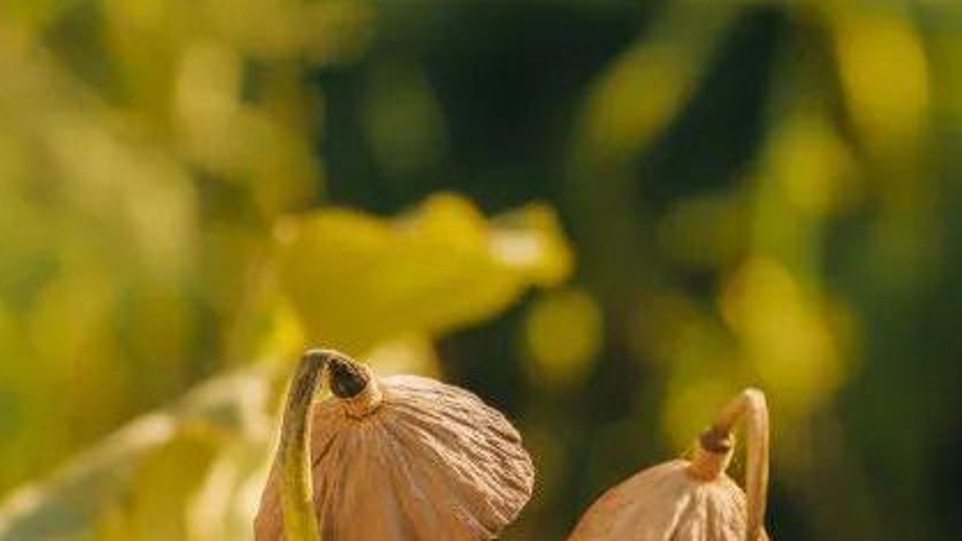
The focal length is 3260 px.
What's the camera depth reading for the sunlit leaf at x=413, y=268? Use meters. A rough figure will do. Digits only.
1.5
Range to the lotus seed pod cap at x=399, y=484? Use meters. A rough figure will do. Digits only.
0.9
